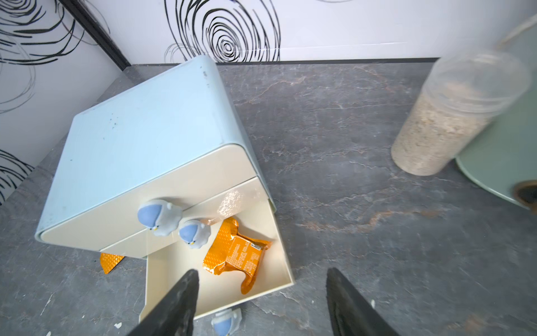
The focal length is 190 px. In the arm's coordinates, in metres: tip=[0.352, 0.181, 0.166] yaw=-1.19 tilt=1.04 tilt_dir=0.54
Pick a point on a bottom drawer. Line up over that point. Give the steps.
Bottom drawer: pixel (172, 260)
Where the gripper would land: (297, 285)
Error right in the picture ~ -0.173 m
Error up in the picture ~ 0.028 m
Picture right, in the arm's axes = (cos(yaw), sin(yaw)) = (cos(-1.19), sin(-1.19)) = (0.372, -0.928)
Picture up, in the arm's axes = (-sin(yaw), cos(yaw)) = (0.928, 0.372)
Move = error right * picture right + error up * picture up = -0.173 * (0.372, -0.928) + 0.028 * (0.928, 0.372) = (-0.038, 0.171) m
Goal = tip + move = (0.352, 0.181) + (-0.038, 0.171) = (0.314, 0.352) m
Distance to move = sqrt((-0.038)**2 + 0.171**2) = 0.175 m
Already lined up (within 0.02 m)? 0.175 >= 0.02, so no
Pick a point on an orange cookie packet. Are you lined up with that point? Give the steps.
Orange cookie packet: pixel (235, 252)
Where the gripper would land: (297, 285)
Error right in the picture ~ -0.072 m
Error up in the picture ~ 0.033 m
Picture right, in the arm's axes = (cos(yaw), sin(yaw)) = (cos(-1.19), sin(-1.19)) = (0.372, -0.928)
Picture up, in the arm's axes = (-sin(yaw), cos(yaw)) = (0.928, 0.372)
Move = error right * picture right + error up * picture up = -0.072 * (0.372, -0.928) + 0.033 * (0.928, 0.372) = (0.004, 0.079) m
Goal = tip + move = (0.352, 0.181) + (0.004, 0.079) = (0.356, 0.260) m
Distance to move = sqrt(0.004**2 + 0.079**2) = 0.079 m
Lined up (within 0.02 m)? 0.079 >= 0.02, so no
